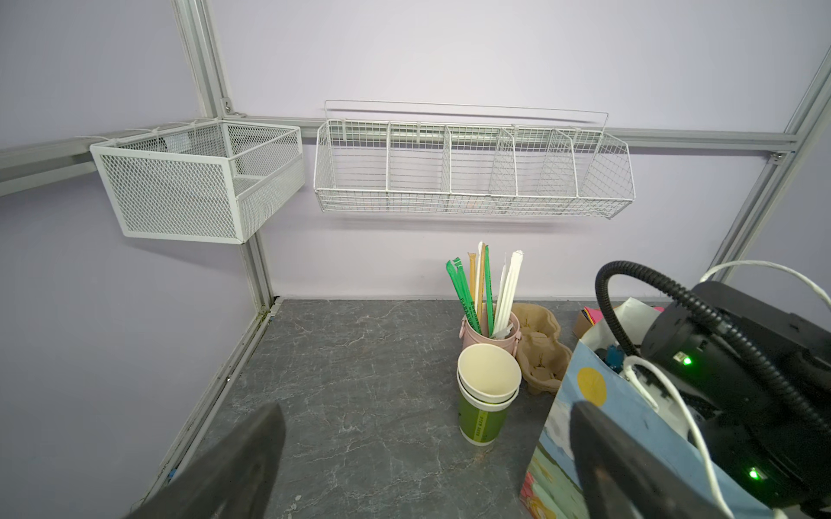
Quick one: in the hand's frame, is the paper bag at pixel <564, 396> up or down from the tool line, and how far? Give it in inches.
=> Down 6.3in
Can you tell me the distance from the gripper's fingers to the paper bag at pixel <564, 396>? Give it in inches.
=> Approx. 10.1in
